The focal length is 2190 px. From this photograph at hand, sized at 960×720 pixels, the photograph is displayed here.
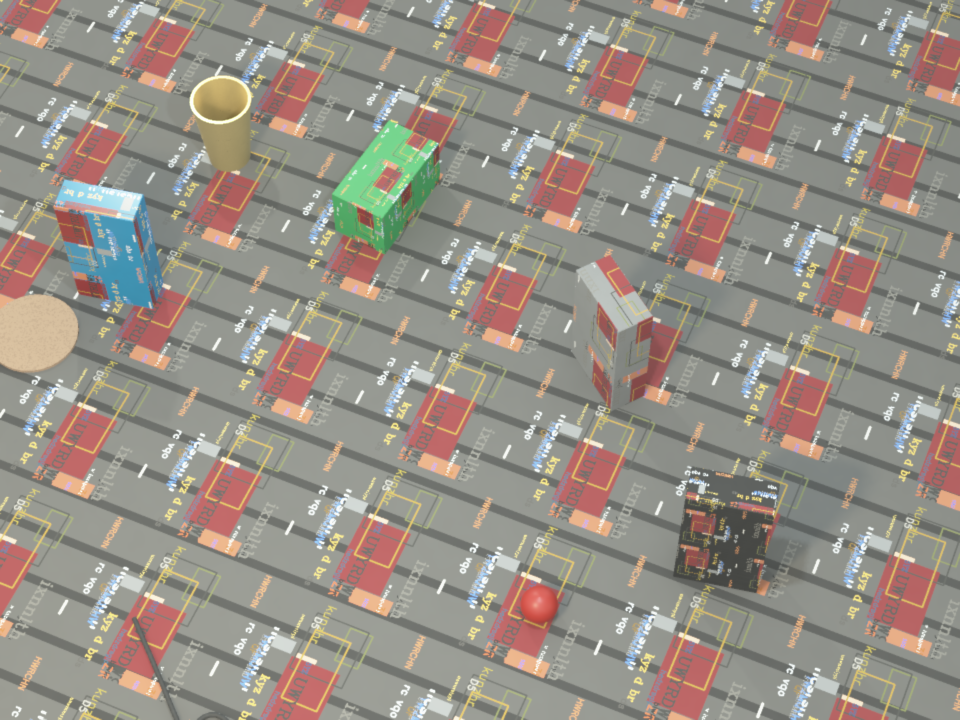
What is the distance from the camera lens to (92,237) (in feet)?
7.900

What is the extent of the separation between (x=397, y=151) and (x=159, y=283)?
31.3 centimetres

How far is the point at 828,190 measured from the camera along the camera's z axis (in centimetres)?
259.3

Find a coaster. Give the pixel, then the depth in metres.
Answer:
(36, 333), 2.486 metres

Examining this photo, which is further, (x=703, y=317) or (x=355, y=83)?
(x=355, y=83)

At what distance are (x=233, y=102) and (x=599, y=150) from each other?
43.9 centimetres

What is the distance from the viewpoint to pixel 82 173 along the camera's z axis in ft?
8.567

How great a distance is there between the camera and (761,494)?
2.179m

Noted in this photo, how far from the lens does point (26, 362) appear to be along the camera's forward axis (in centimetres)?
246.6

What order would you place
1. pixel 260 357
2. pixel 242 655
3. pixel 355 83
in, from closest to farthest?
pixel 242 655 → pixel 260 357 → pixel 355 83

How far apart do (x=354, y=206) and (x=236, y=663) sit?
55.0 cm

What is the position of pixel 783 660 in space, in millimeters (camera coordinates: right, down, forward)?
(315, 312, 2273)

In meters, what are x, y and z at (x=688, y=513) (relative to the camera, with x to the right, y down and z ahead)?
(0.209, 0.154, 2.201)

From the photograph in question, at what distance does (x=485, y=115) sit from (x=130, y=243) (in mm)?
495

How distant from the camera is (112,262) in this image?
244.2 cm

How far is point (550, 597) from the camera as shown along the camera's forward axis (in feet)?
7.455

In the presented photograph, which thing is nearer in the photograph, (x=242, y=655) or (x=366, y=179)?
(x=242, y=655)

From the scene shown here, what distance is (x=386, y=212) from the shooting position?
8.168ft
